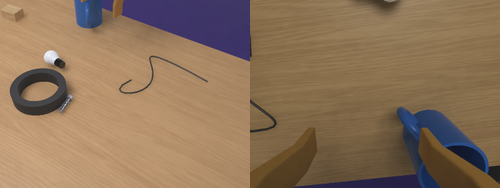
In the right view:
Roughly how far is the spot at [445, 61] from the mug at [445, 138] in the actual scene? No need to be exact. 98 millimeters
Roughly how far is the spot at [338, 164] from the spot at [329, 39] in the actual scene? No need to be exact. 174 millimeters
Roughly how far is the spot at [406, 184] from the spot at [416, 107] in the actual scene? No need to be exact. 969 millimeters
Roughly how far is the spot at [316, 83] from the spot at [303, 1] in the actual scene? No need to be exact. 90 millimeters
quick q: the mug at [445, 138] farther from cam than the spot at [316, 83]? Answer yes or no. no
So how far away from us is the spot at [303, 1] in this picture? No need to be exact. 196 millimeters
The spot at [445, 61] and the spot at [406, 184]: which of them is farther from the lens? the spot at [406, 184]
